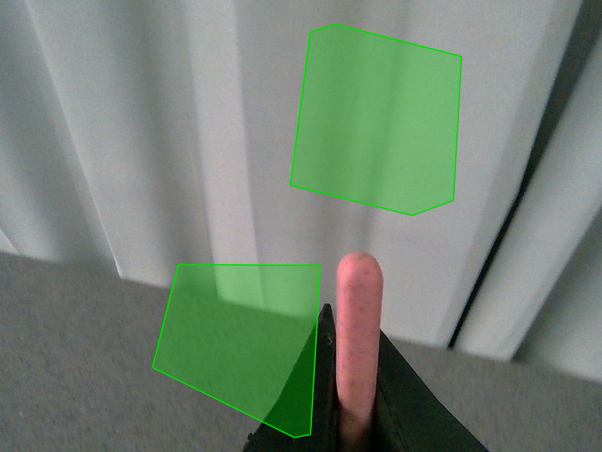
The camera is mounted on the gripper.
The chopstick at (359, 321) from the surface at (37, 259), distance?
642 mm
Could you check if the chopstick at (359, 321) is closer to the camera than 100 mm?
yes
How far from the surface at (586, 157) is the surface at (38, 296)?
631 mm
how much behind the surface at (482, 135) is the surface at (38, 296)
204 mm
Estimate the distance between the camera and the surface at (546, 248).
341 mm
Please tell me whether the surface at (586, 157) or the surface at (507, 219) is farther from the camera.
the surface at (507, 219)
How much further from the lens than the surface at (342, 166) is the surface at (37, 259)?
182 mm
